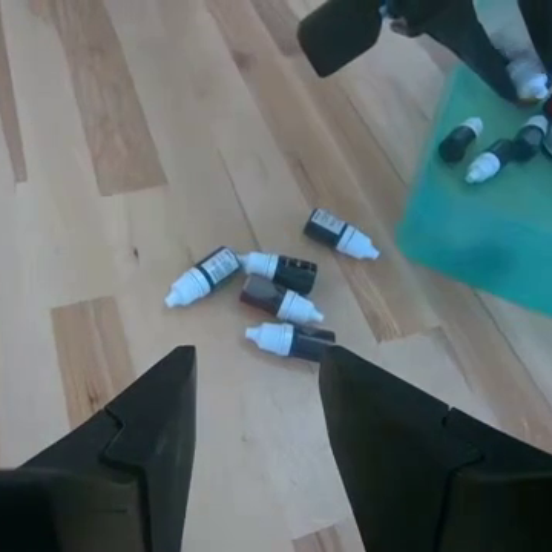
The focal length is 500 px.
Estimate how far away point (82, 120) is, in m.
0.367
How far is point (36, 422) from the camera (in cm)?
25.4
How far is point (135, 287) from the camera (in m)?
0.299
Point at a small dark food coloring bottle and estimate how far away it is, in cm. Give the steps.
Pixel: (293, 273)
Edges: (245, 255), (315, 281)
Apparent size = √((315 − 245)² + (281 − 255)²) = 75 px
Real size ≈ 4.4 cm
Distance = focal length × real size ÷ apparent size = 500 × 4.4 ÷ 75 = 29.3 cm
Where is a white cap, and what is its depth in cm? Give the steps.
Pixel: (269, 336)
Edges: (249, 339), (292, 339)
Apparent size = 292 − 249 = 43 px
Real size ≈ 2.4 cm
Distance = focal length × real size ÷ apparent size = 500 × 2.4 ÷ 43 = 27.9 cm
